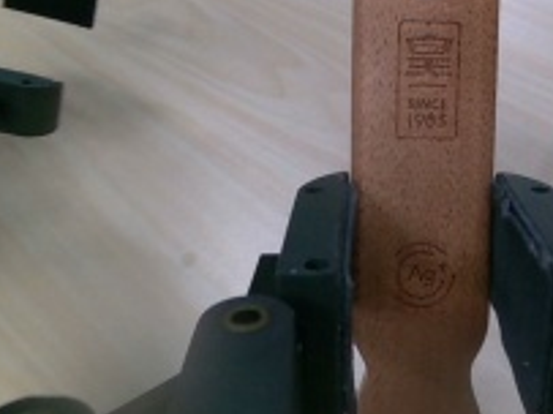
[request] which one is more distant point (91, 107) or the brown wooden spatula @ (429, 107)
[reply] point (91, 107)
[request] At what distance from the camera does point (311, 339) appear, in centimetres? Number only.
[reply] 7.5
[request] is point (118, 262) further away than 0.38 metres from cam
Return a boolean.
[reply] false
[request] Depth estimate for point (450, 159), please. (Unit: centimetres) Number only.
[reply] 8.9
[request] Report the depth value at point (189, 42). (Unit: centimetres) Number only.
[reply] 33.2
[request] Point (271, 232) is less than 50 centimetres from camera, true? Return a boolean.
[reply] true
